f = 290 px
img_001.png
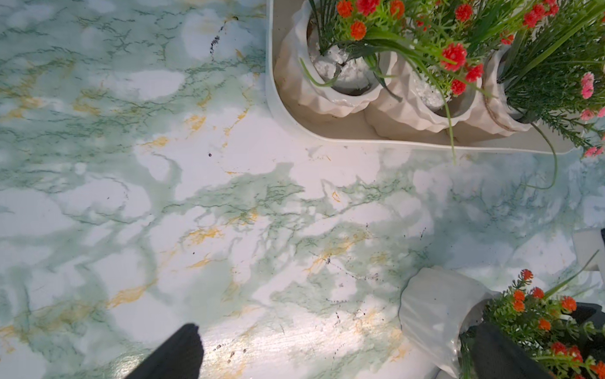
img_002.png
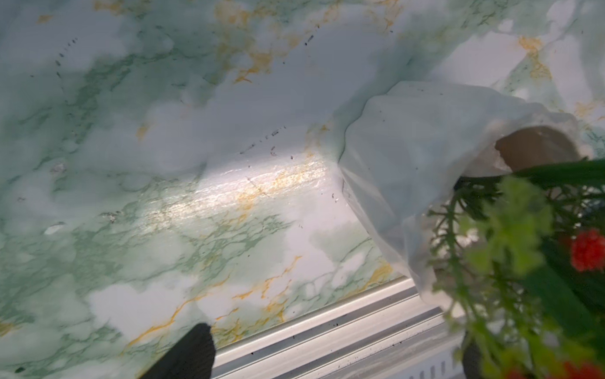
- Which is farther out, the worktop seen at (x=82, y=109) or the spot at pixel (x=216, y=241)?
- The spot at pixel (x=216, y=241) is farther.
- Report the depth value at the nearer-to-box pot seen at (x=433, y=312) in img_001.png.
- I'd say 0.281 metres.
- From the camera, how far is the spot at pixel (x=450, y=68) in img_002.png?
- Maybe 0.163 metres.
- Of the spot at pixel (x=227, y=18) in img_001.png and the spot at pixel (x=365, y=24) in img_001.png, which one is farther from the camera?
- The spot at pixel (x=227, y=18) in img_001.png is the more distant one.
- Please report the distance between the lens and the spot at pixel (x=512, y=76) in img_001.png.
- The depth is 0.254 metres.
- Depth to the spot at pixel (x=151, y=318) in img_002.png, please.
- Looks like 0.181 metres.
